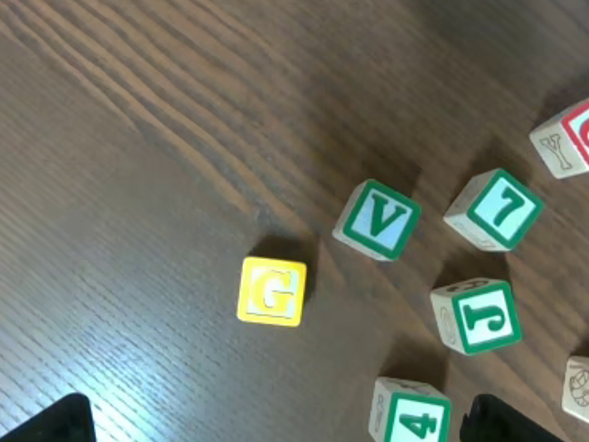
In reality, the yellow block located at 273,280 is 3 centimetres wide.
From where the picture was taken, the green-lettered cube located at 411,409 is about 25 centimetres away.
